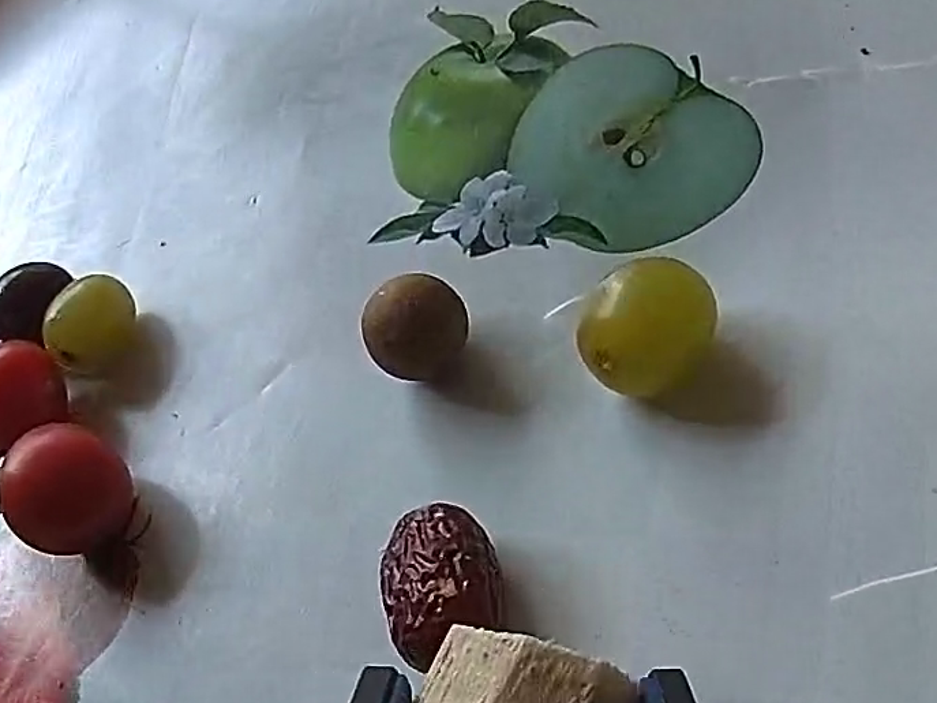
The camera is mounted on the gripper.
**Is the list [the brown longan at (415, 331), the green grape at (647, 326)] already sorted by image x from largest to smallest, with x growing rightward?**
no

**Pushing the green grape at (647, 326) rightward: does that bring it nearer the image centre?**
no

